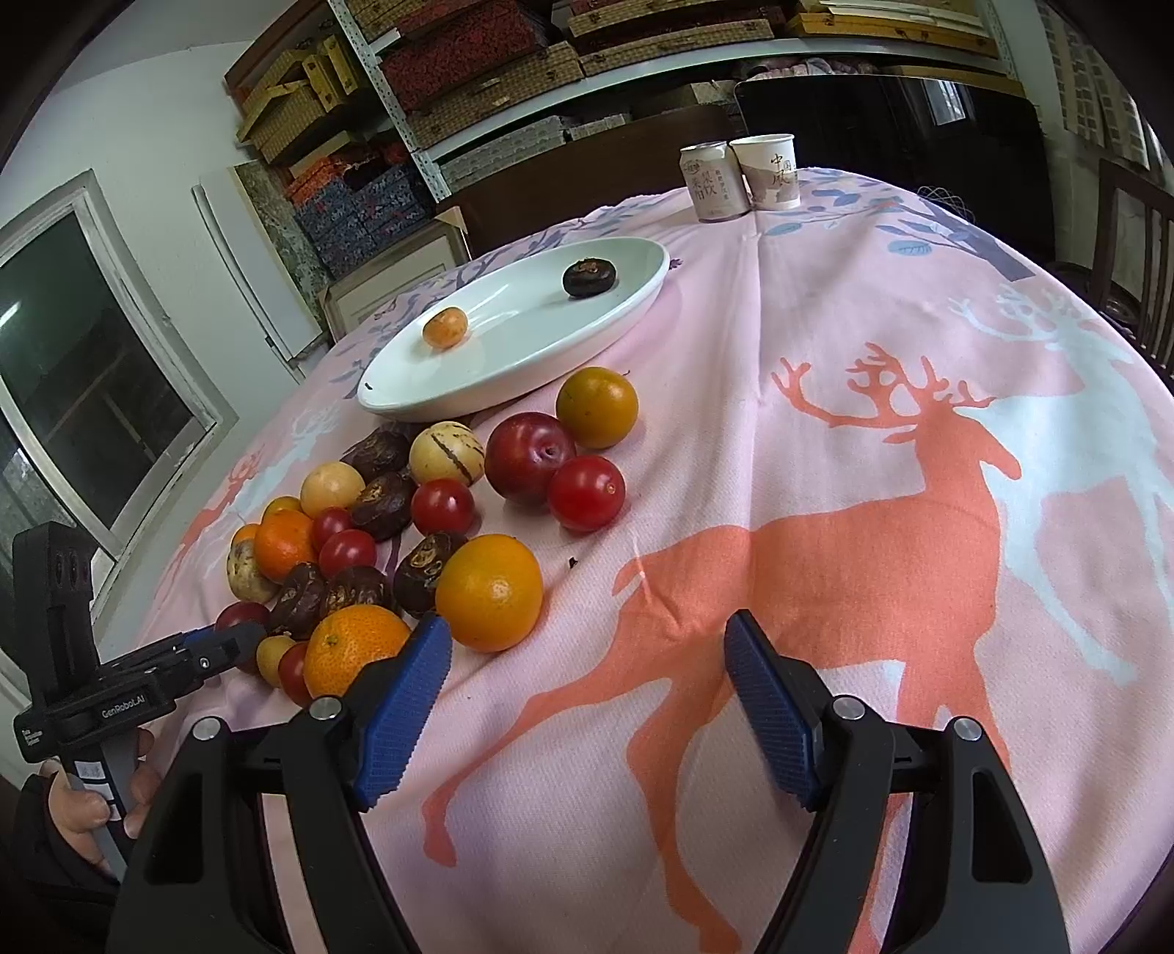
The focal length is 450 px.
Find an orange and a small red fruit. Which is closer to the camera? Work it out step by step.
Orange: pixel (491, 584), depth ≈ 13.8 cm
Small red fruit: pixel (585, 494), depth ≈ 16.3 cm
Comparison: 13.8 < 16.3
Closer to the camera: orange
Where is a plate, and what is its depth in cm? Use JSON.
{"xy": [527, 332], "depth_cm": 33.0}
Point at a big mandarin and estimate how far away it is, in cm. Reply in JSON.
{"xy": [283, 541], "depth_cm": 21.1}
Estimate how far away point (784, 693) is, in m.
0.08
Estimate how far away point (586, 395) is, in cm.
19.2
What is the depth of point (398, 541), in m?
0.22
